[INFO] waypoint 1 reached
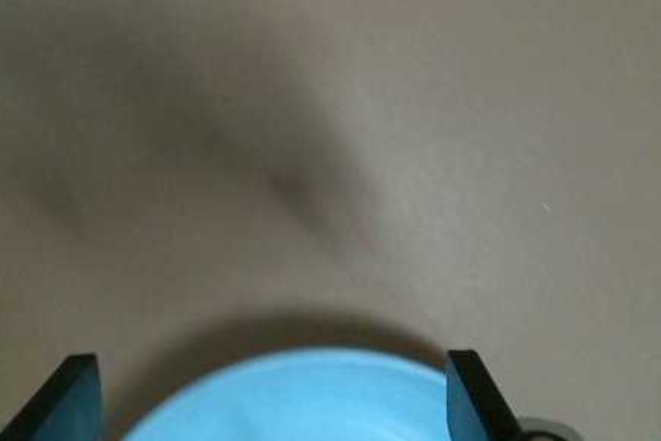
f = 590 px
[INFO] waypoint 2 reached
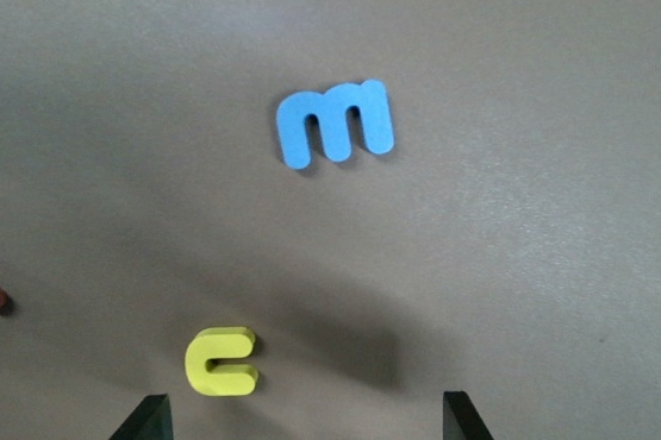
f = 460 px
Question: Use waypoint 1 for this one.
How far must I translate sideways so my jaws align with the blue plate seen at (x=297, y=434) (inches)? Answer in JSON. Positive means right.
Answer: {"right_in": 0.2}

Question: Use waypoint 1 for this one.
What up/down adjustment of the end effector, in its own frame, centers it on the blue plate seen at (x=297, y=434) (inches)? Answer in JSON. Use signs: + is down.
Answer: {"down_in": 2.6}

